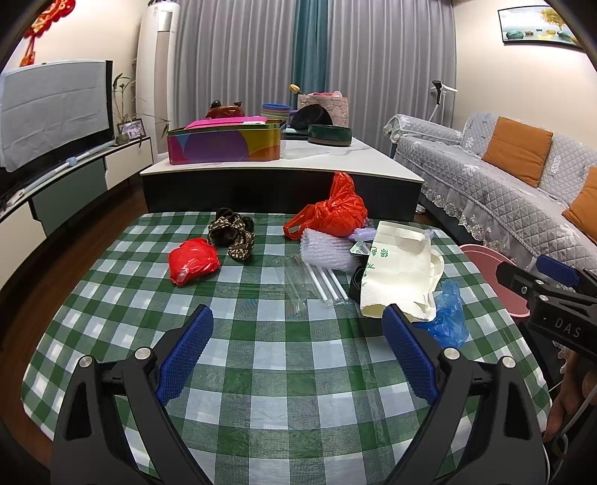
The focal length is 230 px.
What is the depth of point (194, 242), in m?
0.304
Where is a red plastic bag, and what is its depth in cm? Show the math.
Location: (336, 216)
Opposite edges: (315, 203), (348, 235)
Size in the image = sqrt((348 - 315)^2 + (235 - 203)^2) = 46 px
Actual size: about 6.8 cm
Depth = focal length * actual size / size in the image = 230 * 6.8 / 46 = 34.0 cm
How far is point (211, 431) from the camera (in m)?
0.131
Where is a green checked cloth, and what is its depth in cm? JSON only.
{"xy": [287, 396], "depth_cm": 16.9}
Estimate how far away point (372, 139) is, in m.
2.051
